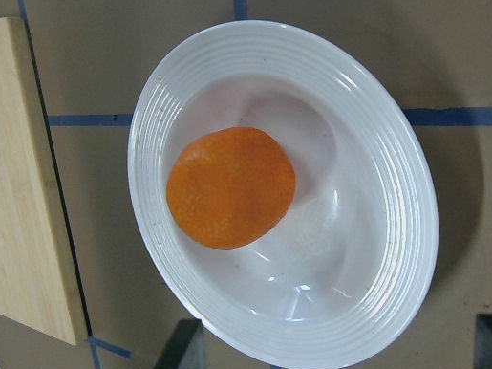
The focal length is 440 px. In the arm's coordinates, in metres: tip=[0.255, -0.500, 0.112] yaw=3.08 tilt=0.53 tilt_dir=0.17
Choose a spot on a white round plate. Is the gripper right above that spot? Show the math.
White round plate: at (315, 295)
Going straight down, the gripper lands at: (410, 244)
Error right in the image ~ -0.066 m
Error up in the image ~ -0.053 m
Image right, in the arm's axes = (cos(yaw), sin(yaw)) = (cos(3.08), sin(3.08)) = (-0.998, 0.062)
Image up, in the arm's axes = (-sin(yaw), cos(yaw)) = (-0.062, -0.998)
Move = error right * image right + error up * image up = -0.066 * (-0.998, 0.062) + (-0.053) * (-0.062, -0.998) = (0.069, 0.049) m
Goal = tip + move = (0.255, -0.500) + (0.069, 0.049) = (0.324, -0.451) m
Length of the move = sqrt(0.069**2 + 0.049**2) = 0.085 m
Lined up (within 0.02 m)? 0.085 >= 0.02, so no
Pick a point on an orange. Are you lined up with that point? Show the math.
Orange: at (230, 187)
Going straight down, the gripper lands at: (410, 244)
Error right in the image ~ -0.087 m
Error up in the image ~ 0.032 m
Image right, in the arm's axes = (cos(yaw), sin(yaw)) = (cos(3.08), sin(3.08)) = (-0.998, 0.062)
Image up, in the arm's axes = (-sin(yaw), cos(yaw)) = (-0.062, -0.998)
Move = error right * image right + error up * image up = -0.087 * (-0.998, 0.062) + 0.032 * (-0.062, -0.998) = (0.085, -0.037) m
Goal = tip + move = (0.255, -0.500) + (0.085, -0.037) = (0.340, -0.537) m
Length of the move = sqrt(0.085**2 + (-0.037)**2) = 0.093 m
Lined up (within 0.02 m)? 0.093 >= 0.02, so no
